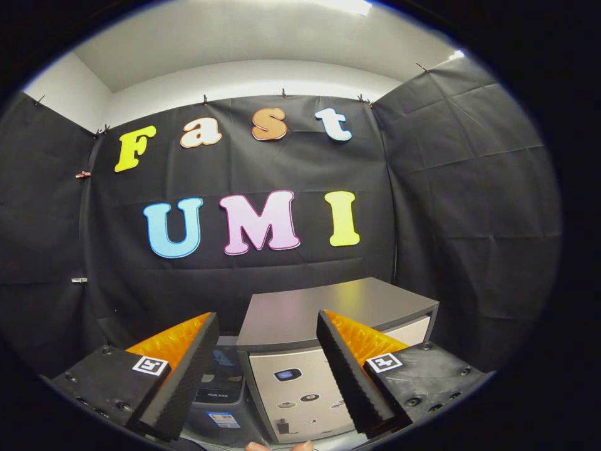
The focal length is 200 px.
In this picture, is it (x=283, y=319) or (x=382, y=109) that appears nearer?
(x=283, y=319)

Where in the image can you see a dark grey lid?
(332,307)

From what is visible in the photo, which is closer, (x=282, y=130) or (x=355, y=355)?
(x=355, y=355)

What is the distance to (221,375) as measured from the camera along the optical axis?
380 millimetres

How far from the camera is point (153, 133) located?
34.43 inches

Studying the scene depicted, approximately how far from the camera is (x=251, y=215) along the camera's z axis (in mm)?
937

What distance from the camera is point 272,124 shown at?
3.275 feet

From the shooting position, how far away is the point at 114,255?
75.8 cm

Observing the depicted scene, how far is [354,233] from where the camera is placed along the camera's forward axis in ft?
3.30

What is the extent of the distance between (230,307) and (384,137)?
1.37m

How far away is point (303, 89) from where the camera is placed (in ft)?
3.61

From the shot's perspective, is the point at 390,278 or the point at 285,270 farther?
the point at 390,278

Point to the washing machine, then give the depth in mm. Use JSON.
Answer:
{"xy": [301, 375], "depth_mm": 268}

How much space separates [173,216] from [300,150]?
75.0 centimetres

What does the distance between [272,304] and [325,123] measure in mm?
1091

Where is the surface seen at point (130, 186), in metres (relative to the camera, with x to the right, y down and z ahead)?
(-0.919, -0.268, 0.826)

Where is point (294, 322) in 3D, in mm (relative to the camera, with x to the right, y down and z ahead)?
(-5, 205, 342)

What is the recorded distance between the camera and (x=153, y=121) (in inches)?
34.65

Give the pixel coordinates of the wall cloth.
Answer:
[475, 188]

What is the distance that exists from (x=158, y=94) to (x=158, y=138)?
0.57 meters
